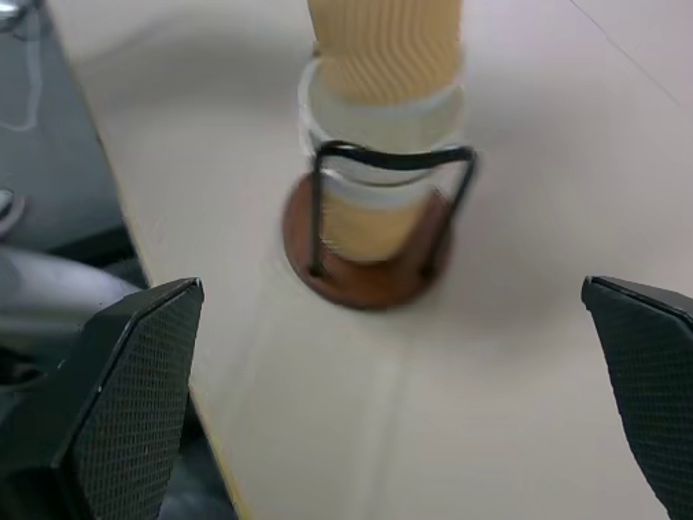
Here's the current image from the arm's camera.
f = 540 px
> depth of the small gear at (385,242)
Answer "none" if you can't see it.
none
> How long would a straight line from the cups at (380,144) to point (662,457) be? Answer "none" if you can't see it.
6.0 in
